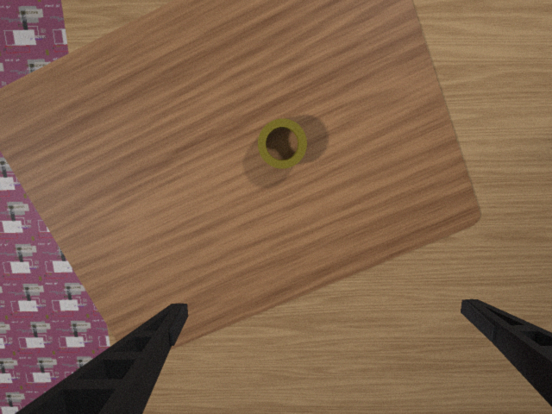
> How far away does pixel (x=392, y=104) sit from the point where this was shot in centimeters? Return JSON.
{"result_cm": 31.0}
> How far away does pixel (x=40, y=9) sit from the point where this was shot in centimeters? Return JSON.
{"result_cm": 98.8}
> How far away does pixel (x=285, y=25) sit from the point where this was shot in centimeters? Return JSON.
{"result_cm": 29.6}
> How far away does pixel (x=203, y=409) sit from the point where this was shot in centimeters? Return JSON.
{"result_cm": 38.3}
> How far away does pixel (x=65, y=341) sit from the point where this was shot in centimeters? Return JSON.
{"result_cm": 122.2}
